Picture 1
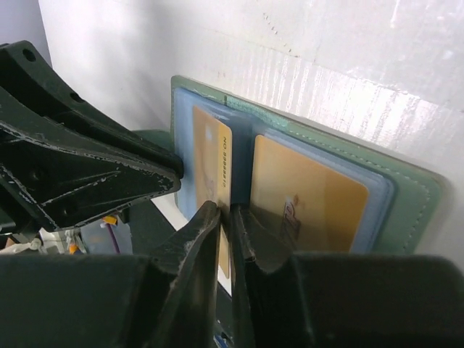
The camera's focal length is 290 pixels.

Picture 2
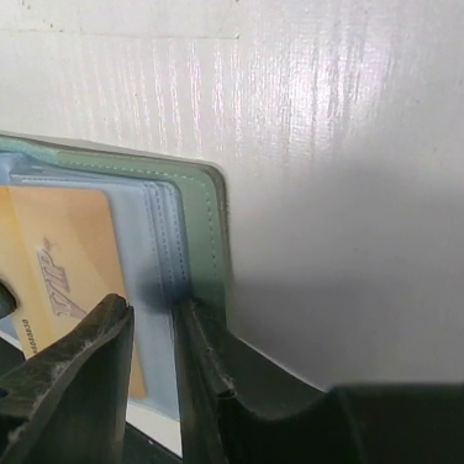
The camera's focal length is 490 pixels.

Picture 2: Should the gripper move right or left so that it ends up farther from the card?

Right.

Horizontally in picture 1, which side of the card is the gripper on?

Left.

